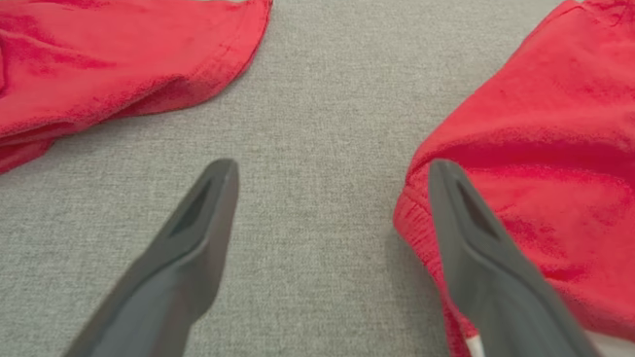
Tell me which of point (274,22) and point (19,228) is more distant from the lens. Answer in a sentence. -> The farther one is point (274,22).
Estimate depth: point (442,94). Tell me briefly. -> 25.8 cm or so.
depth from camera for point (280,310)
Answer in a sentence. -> I'd estimate 17.0 cm.
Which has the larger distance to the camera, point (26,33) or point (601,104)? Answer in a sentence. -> Point (26,33) is deeper.
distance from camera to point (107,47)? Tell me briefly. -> Around 26.2 cm.
